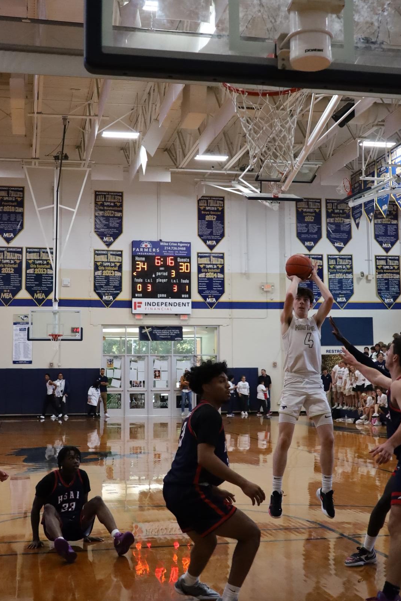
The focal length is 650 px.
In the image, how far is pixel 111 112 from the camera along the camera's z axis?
734 inches

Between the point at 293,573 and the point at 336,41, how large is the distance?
3.48 meters

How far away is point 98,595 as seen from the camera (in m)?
4.10

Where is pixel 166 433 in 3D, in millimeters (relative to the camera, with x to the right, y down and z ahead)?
(-806, 3174, 15519)

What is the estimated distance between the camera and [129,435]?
14899mm

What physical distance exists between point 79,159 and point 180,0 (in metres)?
18.4

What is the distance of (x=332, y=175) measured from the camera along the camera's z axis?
2132 centimetres

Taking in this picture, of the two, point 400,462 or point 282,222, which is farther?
point 282,222

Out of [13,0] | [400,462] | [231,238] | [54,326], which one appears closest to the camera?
[400,462]

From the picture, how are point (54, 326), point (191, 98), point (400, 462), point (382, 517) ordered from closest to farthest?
1. point (400, 462)
2. point (382, 517)
3. point (191, 98)
4. point (54, 326)

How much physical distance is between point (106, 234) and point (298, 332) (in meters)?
17.0

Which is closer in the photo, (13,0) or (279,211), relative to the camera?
(13,0)

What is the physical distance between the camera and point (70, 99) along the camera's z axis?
1731 cm

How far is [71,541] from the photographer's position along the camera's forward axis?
5347 mm

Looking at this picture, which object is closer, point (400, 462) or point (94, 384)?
point (400, 462)

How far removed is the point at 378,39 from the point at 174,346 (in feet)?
61.0

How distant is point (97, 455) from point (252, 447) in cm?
311

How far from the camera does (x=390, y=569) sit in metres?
3.56

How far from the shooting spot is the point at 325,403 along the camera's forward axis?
5.53 metres

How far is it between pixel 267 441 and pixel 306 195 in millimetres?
11828

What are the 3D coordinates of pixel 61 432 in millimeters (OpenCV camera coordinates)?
(-3345, 3182, 15709)

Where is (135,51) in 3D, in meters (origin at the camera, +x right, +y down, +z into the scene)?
(-0.36, -1.39, 3.61)

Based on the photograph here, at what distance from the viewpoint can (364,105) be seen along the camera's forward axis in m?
15.2
